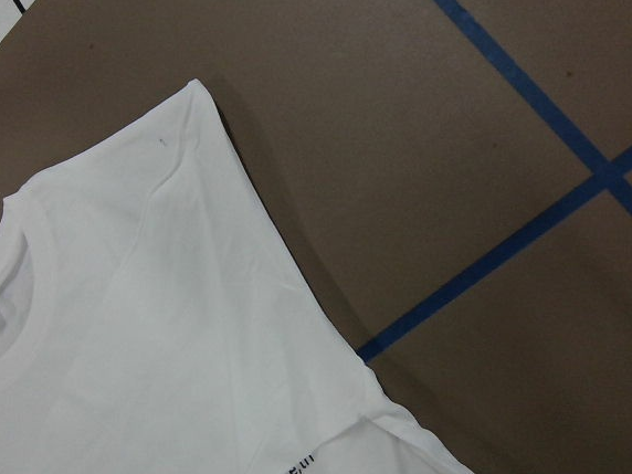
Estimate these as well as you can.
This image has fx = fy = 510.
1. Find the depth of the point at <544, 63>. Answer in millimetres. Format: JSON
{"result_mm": 292}
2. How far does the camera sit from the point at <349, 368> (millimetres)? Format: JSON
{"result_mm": 310}
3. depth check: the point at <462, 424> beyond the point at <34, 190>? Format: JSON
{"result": false}
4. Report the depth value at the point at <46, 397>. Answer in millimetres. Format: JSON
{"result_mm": 408}
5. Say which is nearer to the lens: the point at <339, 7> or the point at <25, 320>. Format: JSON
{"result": "point at <339, 7>"}
